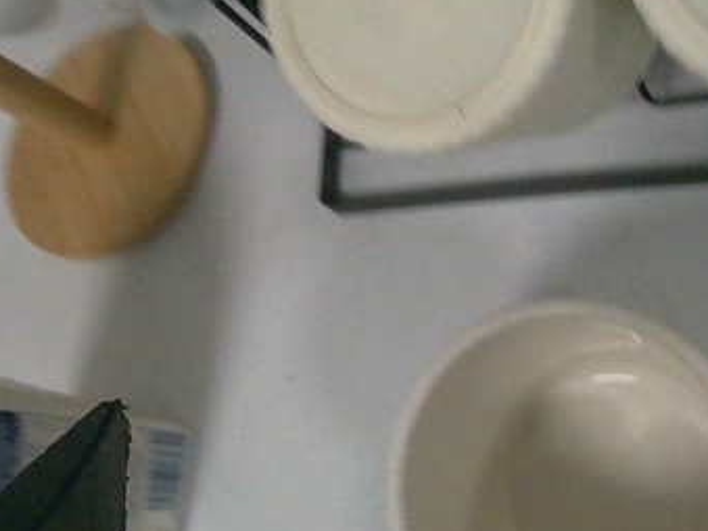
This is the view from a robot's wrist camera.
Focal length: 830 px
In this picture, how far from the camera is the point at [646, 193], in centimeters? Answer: The camera is 30.6 centimeters from the point at [646, 193].
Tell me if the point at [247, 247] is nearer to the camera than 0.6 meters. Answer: yes
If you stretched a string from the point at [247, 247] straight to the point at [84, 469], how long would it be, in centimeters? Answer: Approximately 29.6 centimeters.
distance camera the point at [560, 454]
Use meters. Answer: Estimated at 0.294 meters.
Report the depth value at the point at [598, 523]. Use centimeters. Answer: 28.0 centimeters.
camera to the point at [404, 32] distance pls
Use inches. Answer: About 7.3 inches from the camera.
